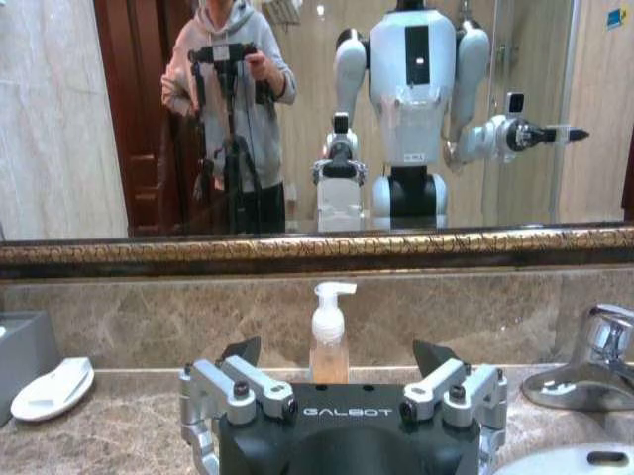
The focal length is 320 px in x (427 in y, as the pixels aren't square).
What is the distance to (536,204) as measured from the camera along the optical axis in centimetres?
214.4

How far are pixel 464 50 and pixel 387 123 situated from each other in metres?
0.288

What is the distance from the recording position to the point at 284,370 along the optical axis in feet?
1.703

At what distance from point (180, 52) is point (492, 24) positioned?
2209 mm

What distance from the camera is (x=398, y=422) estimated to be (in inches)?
4.58

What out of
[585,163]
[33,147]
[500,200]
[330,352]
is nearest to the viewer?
[330,352]

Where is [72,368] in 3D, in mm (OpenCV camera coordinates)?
(-392, 153, 498)

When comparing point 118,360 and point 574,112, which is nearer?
point 118,360

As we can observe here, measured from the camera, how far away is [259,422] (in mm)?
119

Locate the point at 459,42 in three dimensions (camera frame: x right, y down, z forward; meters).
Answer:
(0.437, -0.471, 1.009)

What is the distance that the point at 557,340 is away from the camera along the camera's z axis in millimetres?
488

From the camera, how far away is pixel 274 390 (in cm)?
12.6

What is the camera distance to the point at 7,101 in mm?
732

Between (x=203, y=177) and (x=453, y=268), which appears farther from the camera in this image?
(x=203, y=177)

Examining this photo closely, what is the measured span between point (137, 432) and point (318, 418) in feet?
1.395

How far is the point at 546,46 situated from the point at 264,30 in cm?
184.0

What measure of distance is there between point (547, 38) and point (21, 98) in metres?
2.622

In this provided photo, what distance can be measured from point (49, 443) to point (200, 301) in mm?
232

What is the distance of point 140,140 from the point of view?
167.7 centimetres

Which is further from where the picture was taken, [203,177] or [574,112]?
[574,112]

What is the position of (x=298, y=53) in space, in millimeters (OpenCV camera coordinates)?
(-189, -1142, 2609)

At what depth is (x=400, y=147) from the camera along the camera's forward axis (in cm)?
101.0

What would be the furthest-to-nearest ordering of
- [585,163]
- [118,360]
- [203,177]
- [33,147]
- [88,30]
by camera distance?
[585,163] → [203,177] → [88,30] → [33,147] → [118,360]
